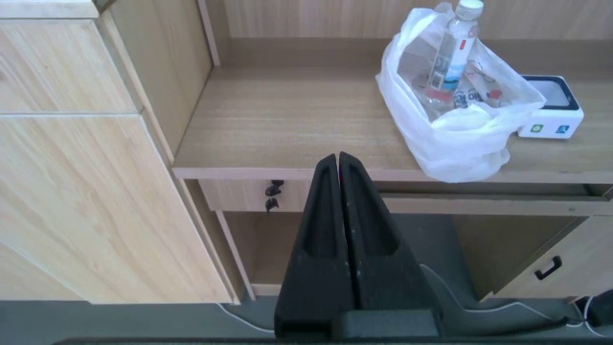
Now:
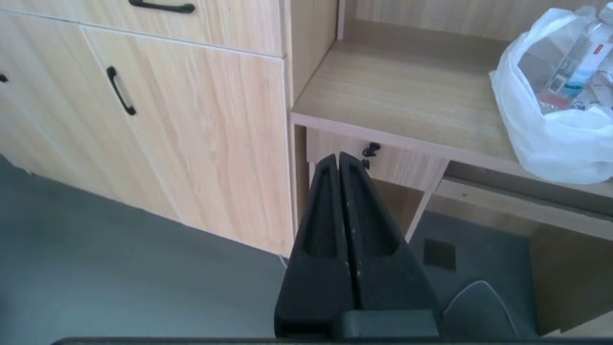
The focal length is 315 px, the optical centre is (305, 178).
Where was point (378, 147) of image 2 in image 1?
[281, 182]
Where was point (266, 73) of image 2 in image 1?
[126, 132]
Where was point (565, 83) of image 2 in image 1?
[443, 79]
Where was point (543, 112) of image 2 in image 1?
[430, 118]
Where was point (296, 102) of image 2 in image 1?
[176, 153]
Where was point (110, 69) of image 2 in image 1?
out of view
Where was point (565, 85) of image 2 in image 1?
[444, 81]
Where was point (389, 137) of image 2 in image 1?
[289, 172]
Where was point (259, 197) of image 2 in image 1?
[170, 257]
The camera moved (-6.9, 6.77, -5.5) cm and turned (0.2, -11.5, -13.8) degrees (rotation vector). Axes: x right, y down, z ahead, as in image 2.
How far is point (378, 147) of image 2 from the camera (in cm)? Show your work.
Same point in image 1: (281, 182)
Lens distortion: small
Without the rotation = (281, 182) rotated by (-0.2, 11.5, 13.8) degrees = (343, 185)
Parallax in y = 185 - 147 = 38 px
Pixels from centre = 185 - 178 = 7 px
Depth = (focal length · move down - pixels from centre · move ahead) / parallax = (315 · 6.77 - 7 · (-5.5)) / 38 = (2132.55 - (-38.5)) / 38 = 2171.05 / 38 = 57.1 cm
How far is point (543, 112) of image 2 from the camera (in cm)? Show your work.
Same point in image 1: (430, 118)
Lens distortion: small
Without the rotation = (430, 118) rotated by (-0.2, 11.5, 13.8) degrees = (522, 156)
Parallax in y = 156 - 112 = 44 px
Pixels from centre = 156 - 178 = -22 px
Depth = (focal length · move down - pixels from centre · move ahead) / parallax = (315 · 6.77 - (-22) · (-5.5)) / 44 = (2132.55 - 121) / 44 = 2011.55 / 44 = 45.7 cm
